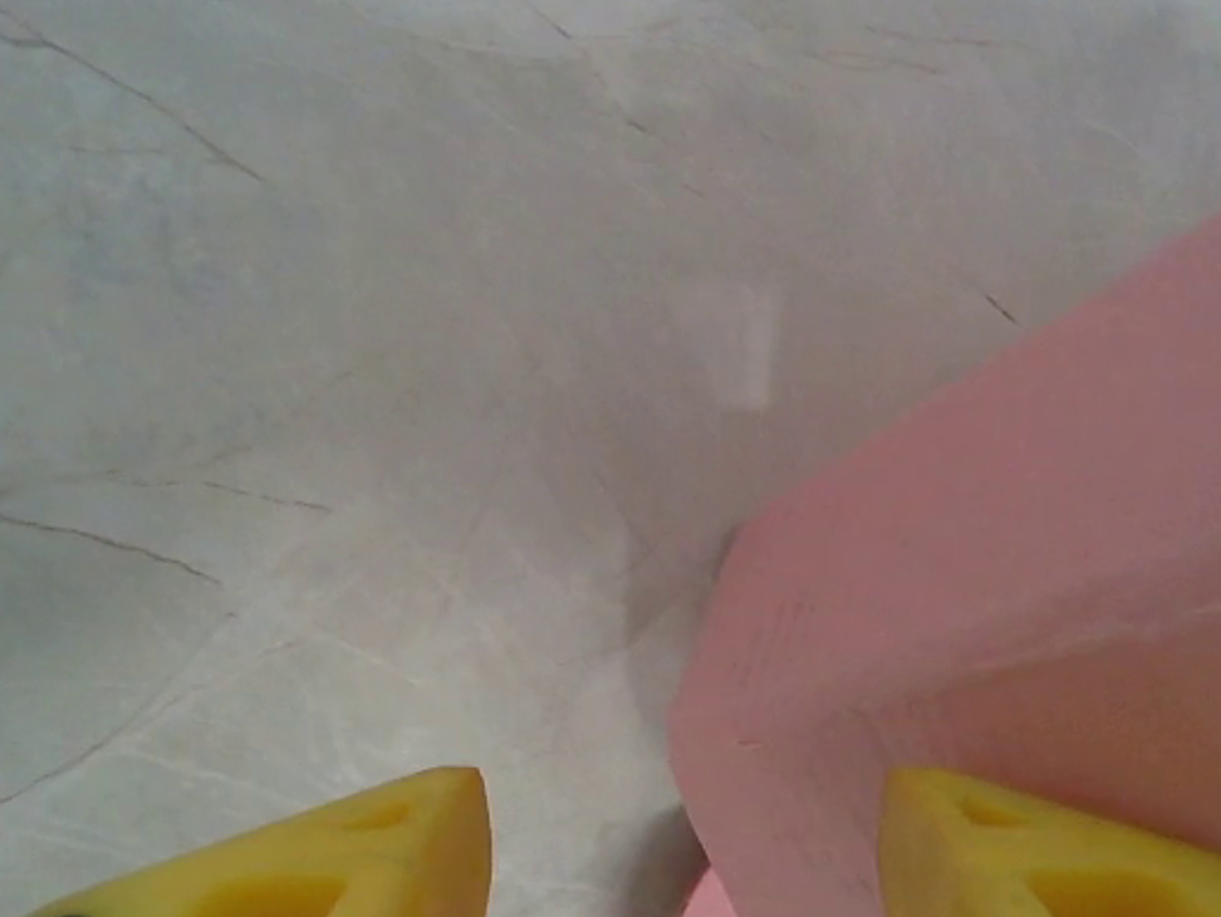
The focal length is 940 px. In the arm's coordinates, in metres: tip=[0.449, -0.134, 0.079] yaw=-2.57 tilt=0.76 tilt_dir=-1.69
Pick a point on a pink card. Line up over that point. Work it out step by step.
Pink card: pixel (1055, 587)
Spot straight below the gripper: (488, 734)
Error right in the image ≈ 0.017 m
Error up in the image ≈ 0.023 m
Image right, in the arm's axes = (cos(yaw), sin(yaw)) = (cos(-2.57), sin(-2.57)) = (-0.841, -0.541)
Image up, in the arm's axes = (-sin(yaw), cos(yaw)) = (0.541, -0.841)
Move = error right × image right + error up × image up = 0.017 × (-0.841, -0.541) + 0.023 × (0.541, -0.841) = (-0.002, -0.029) m
New position = tip + move = (0.449, -0.134) + (-0.002, -0.029) = (0.447, -0.163) m
Length of the move = √((-0.002)² + (-0.029)²) = 0.029 m
Already lined up (within 0.02 m)? 0.029 ≥ 0.02, so no
